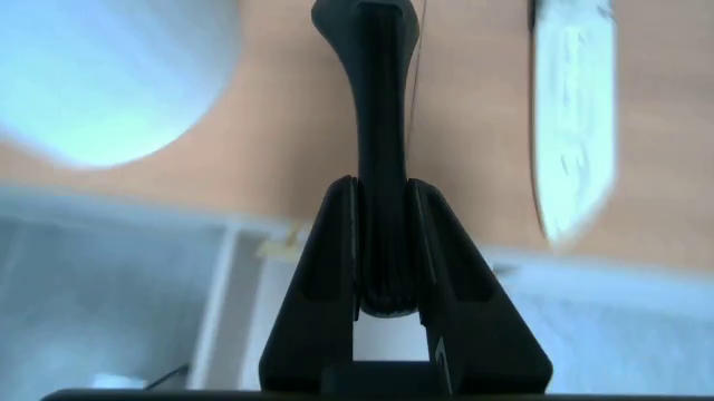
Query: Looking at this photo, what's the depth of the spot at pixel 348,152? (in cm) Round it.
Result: 24 cm from the camera.
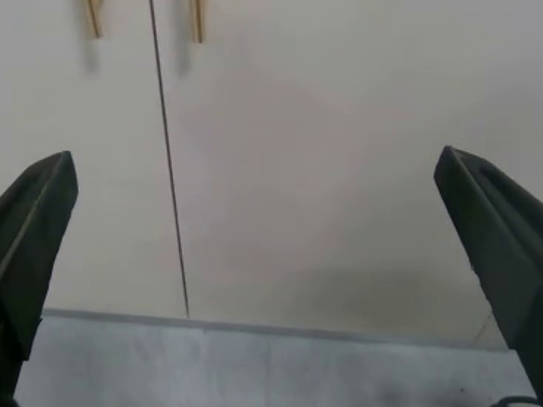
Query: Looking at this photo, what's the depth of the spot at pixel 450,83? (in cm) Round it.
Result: 42 cm from the camera.
